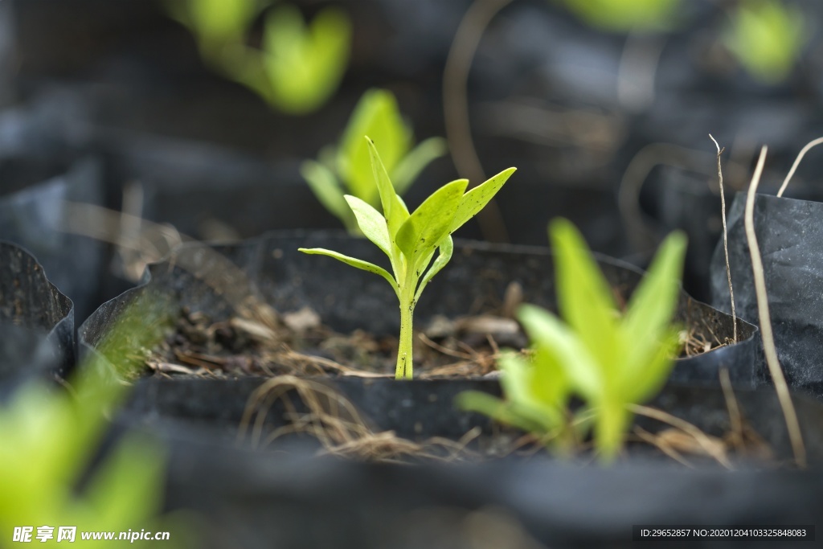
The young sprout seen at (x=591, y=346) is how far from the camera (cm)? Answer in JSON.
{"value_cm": 18.2}
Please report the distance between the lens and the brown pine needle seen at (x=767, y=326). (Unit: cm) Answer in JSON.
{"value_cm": 20.9}
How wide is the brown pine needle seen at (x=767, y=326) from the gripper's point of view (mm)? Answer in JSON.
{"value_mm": 2}
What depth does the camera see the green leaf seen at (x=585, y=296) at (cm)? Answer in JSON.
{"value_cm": 17.9}
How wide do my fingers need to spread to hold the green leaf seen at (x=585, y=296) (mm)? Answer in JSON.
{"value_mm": 9}
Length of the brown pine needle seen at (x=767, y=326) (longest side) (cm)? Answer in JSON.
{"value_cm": 5.9}
